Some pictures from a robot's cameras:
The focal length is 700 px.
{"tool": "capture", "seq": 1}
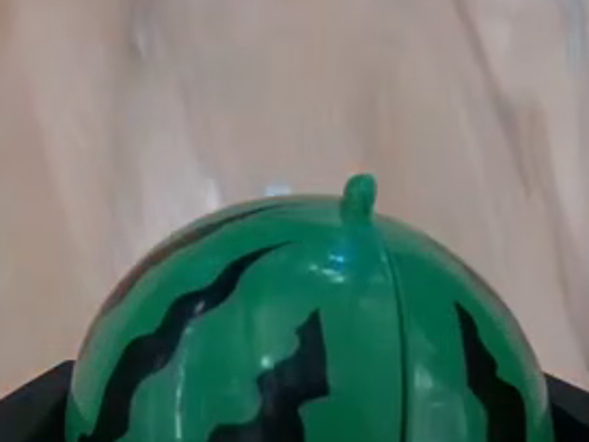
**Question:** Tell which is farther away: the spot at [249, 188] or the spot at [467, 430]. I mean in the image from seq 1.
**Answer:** the spot at [249, 188]

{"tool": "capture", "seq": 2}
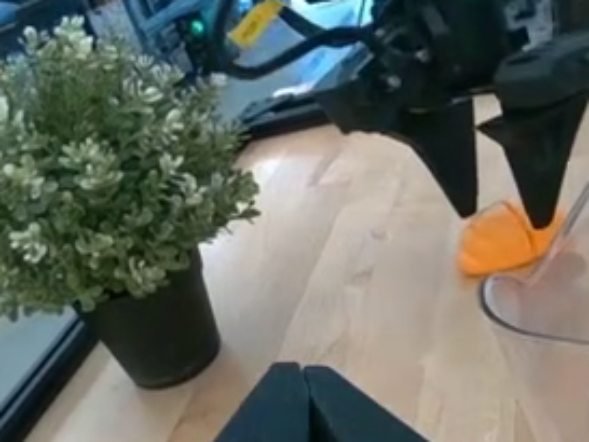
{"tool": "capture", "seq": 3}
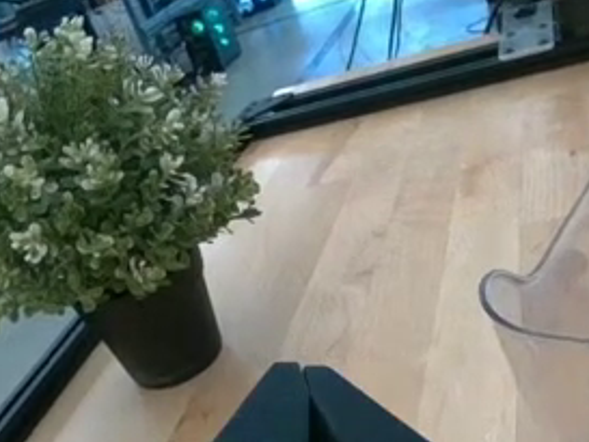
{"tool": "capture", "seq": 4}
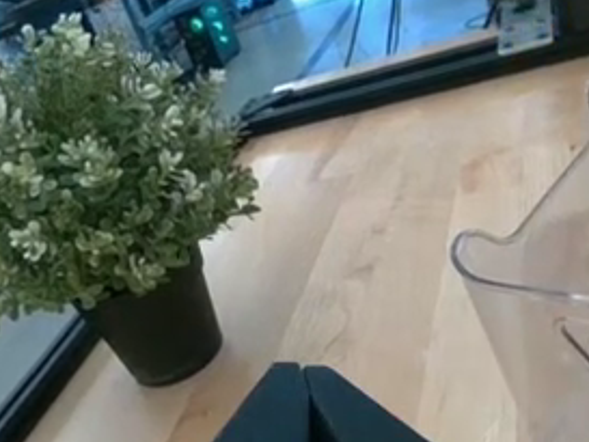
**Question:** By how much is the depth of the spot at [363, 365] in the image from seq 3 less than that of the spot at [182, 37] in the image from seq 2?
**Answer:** 441.3 centimeters

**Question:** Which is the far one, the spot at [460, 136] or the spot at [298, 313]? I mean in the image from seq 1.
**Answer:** the spot at [460, 136]

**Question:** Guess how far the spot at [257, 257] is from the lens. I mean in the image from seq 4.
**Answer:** about 55.6 centimeters

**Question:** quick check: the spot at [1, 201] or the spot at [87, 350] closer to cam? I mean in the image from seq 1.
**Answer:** the spot at [87, 350]

